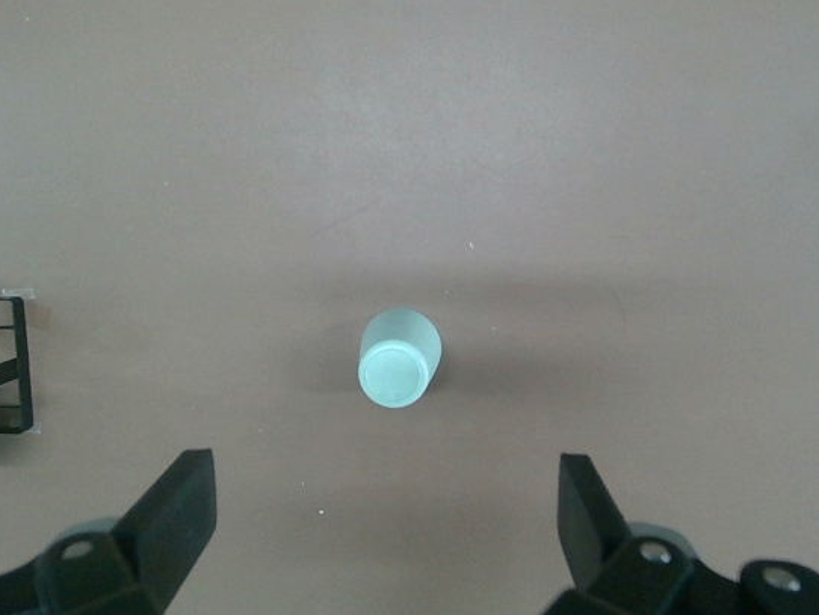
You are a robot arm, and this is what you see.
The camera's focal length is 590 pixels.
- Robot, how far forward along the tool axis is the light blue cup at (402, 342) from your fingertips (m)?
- 0.294 m more.
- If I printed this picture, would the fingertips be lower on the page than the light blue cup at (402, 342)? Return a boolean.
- True.
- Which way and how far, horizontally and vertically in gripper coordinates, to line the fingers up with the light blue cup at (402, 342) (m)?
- It's 0.009 m left and 0.043 m down in the gripper's frame.
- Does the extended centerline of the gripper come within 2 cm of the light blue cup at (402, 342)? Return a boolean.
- false
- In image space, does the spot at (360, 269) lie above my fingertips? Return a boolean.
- True.
